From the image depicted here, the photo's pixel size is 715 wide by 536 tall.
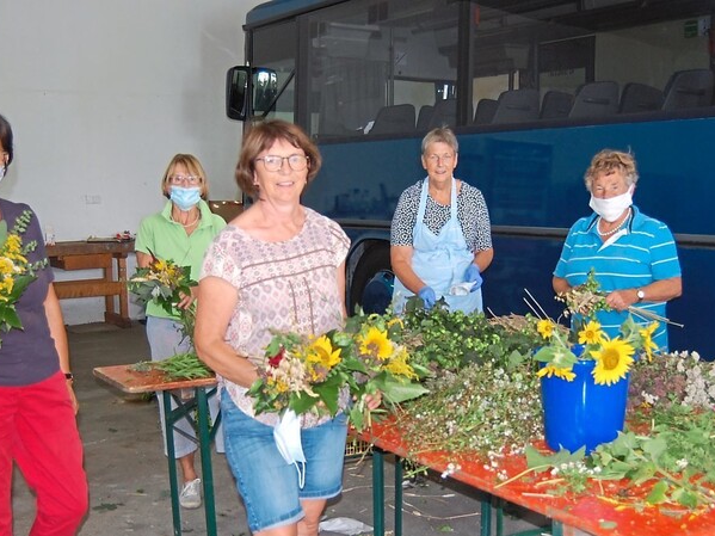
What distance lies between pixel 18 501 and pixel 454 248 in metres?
2.88

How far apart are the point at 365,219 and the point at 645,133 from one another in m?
2.81

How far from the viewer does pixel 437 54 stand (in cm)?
659

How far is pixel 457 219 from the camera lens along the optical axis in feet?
16.1

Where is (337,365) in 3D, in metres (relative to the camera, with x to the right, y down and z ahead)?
(-0.06, 0.27, 2.61)

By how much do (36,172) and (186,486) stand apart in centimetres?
712

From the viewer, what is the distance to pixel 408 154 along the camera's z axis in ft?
22.9

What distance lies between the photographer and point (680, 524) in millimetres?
2125

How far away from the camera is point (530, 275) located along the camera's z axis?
6.03 metres

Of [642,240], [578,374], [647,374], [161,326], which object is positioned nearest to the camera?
[578,374]

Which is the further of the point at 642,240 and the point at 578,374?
the point at 642,240

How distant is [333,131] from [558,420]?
5.54 m

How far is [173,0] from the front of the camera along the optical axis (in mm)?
12014

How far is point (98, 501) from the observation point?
17.7 ft

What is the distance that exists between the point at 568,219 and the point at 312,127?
306cm

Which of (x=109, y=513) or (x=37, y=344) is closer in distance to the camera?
(x=37, y=344)

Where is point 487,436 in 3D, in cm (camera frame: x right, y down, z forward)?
(39, 51, 277)

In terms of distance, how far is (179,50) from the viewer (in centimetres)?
1213

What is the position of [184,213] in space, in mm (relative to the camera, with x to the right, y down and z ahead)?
(-933, -297, 5068)

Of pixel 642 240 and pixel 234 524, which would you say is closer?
pixel 642 240

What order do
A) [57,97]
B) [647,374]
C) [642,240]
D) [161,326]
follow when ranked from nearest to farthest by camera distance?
[647,374] < [642,240] < [161,326] < [57,97]

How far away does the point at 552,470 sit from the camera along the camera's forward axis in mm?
2485

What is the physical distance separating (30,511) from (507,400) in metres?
3.39
